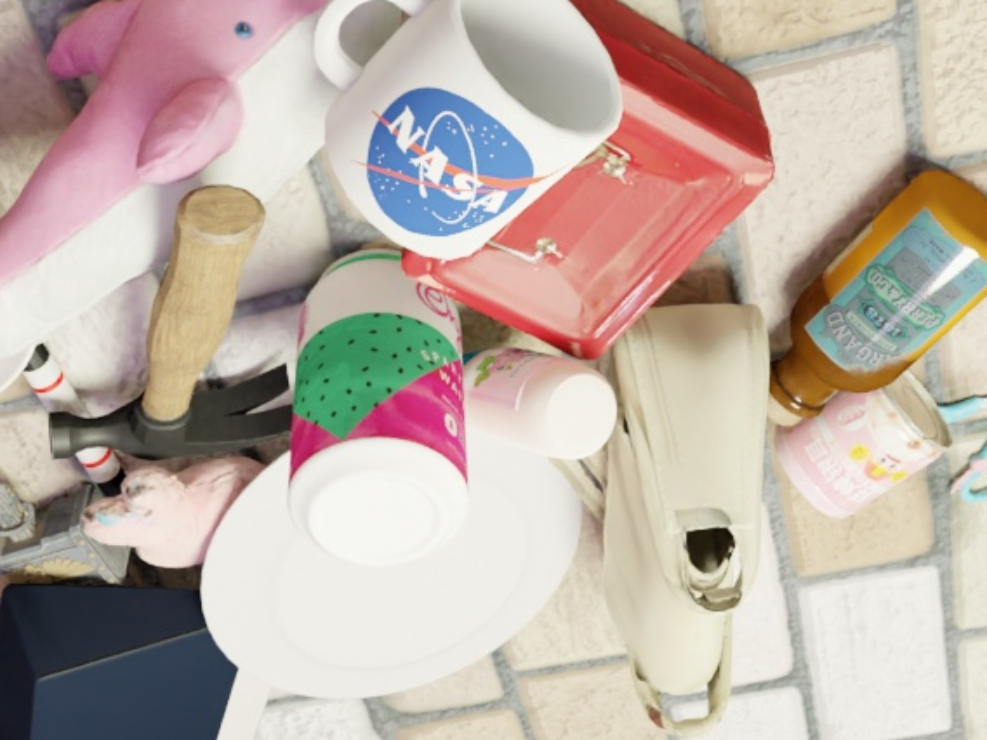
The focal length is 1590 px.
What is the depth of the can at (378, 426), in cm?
82.2
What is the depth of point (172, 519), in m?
0.917
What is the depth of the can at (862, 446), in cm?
90.6
